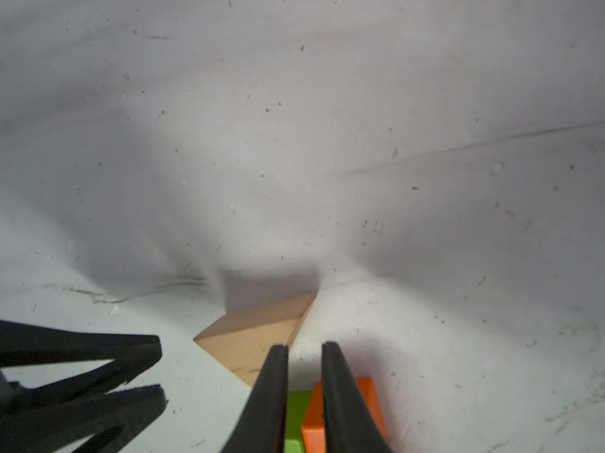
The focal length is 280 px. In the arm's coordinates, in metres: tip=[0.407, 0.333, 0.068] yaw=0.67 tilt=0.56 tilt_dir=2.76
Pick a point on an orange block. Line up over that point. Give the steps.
Orange block: at (313, 428)
Where the gripper would land: (330, 310)
Gap right in the picture ~ -0.002 m
Gap up in the picture ~ -0.036 m
Picture right, in the arm's axes = (cos(yaw), sin(yaw)) = (cos(0.67), sin(0.67)) = (0.784, 0.621)
Picture up, in the arm's axes = (-sin(yaw), cos(yaw)) = (-0.621, 0.784)
Move = gap right * picture right + gap up * picture up = -0.002 * (0.784, 0.621) + (-0.036) * (-0.621, 0.784) = (0.021, -0.029) m
New position = tip + move = (0.407, 0.333) + (0.021, -0.029) = (0.428, 0.304) m
Distance to move = sqrt(0.021**2 + (-0.029)**2) = 0.036 m
Lined up already (within 0.02 m)? 0.036 >= 0.02, so no
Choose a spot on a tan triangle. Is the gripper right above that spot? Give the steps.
Tan triangle: at (239, 338)
Where the gripper would land: (330, 310)
Gap right in the picture ~ -0.035 m
Gap up in the picture ~ -0.005 m
Picture right, in the arm's axes = (cos(yaw), sin(yaw)) = (cos(0.67), sin(0.67)) = (0.784, 0.621)
Picture up, in the arm's axes = (-sin(yaw), cos(yaw)) = (-0.621, 0.784)
Move = gap right * picture right + gap up * picture up = -0.035 * (0.784, 0.621) + (-0.005) * (-0.621, 0.784) = (-0.024, -0.026) m
New position = tip + move = (0.407, 0.333) + (-0.024, -0.026) = (0.383, 0.307) m
Distance to move = sqrt((-0.024)**2 + (-0.026)**2) = 0.035 m
Lined up (within 0.02 m)? 0.035 >= 0.02, so no
